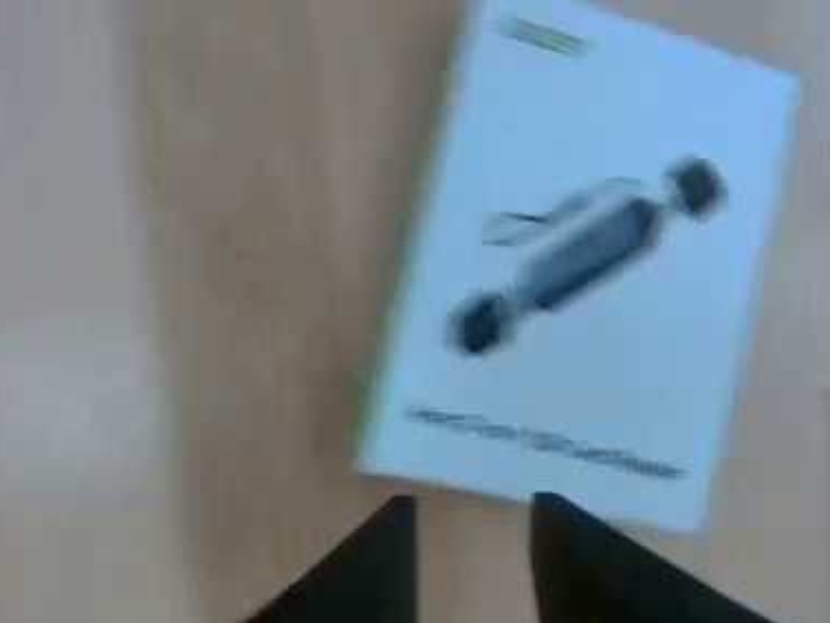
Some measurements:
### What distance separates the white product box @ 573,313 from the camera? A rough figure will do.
Approximately 172 mm.

